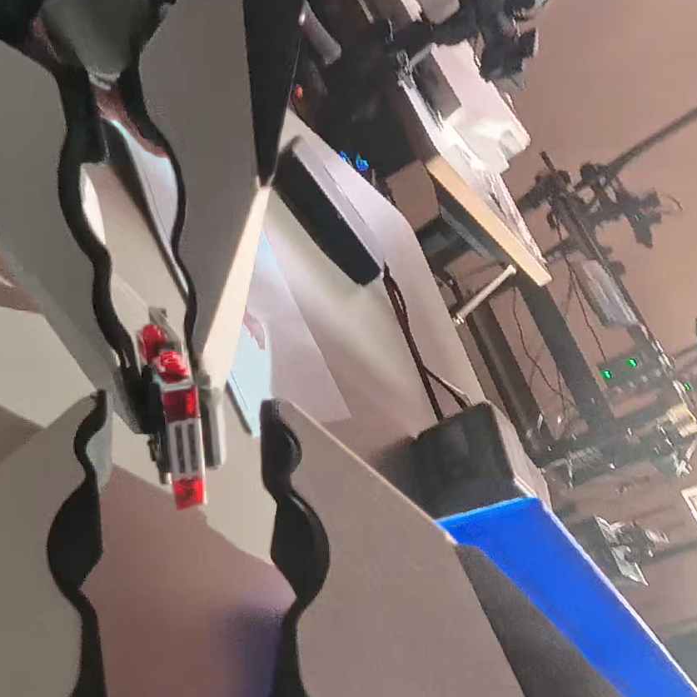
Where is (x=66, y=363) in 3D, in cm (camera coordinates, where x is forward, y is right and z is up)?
(24.5, -10.9, -0.6)

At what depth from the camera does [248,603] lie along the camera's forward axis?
0.26 metres

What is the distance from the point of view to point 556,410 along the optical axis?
3.43 metres

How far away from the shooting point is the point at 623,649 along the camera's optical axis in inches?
13.61

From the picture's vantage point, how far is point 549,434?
3.10 meters

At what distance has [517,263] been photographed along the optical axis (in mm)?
1842

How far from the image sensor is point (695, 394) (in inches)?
126.99

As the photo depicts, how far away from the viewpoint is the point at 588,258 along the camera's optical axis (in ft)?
10.77

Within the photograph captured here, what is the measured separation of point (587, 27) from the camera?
4.60m

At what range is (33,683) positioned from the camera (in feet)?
0.20

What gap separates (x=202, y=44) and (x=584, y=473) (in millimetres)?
3241

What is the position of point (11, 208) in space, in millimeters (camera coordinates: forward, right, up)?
(156, -81, 33)

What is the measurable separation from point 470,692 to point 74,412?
82 millimetres

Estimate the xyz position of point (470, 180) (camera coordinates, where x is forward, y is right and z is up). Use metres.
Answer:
(1.485, 0.213, 0.307)
